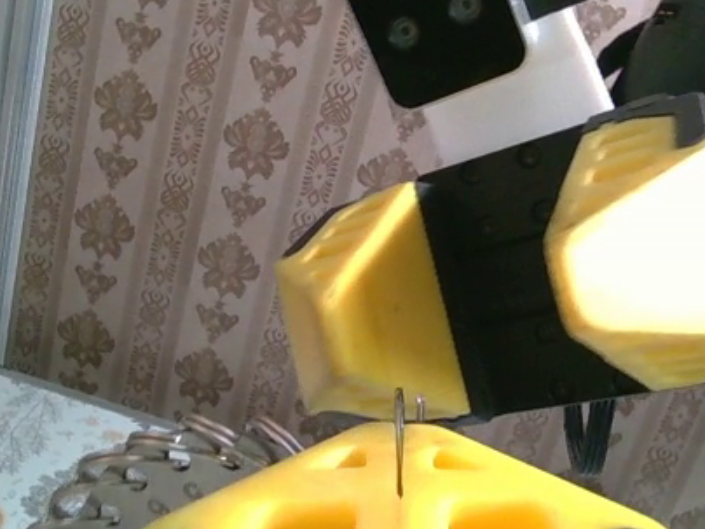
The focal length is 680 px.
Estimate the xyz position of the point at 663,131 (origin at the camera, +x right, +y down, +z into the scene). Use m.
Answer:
(0.059, -0.025, 0.124)

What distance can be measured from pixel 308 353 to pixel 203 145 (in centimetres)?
60.0

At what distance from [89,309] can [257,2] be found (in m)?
0.384

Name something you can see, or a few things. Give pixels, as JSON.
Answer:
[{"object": "thin wire ring", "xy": [400, 414]}]

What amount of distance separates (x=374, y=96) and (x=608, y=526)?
612mm

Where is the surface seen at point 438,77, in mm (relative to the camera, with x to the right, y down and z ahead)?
(24, -52, 183)

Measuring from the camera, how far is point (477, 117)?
0.185 m

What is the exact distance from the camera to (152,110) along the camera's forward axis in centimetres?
69.0

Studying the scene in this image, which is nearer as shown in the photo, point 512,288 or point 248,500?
point 248,500

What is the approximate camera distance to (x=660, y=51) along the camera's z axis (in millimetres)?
223

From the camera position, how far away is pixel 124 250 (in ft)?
2.437

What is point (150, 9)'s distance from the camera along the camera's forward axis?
2.158 ft

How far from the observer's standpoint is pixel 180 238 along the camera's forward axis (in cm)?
72.8

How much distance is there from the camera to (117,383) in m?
0.795

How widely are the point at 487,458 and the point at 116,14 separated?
691mm

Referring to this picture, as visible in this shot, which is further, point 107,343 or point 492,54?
point 107,343

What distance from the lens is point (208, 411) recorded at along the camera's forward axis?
2.580ft

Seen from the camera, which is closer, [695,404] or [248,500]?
[248,500]
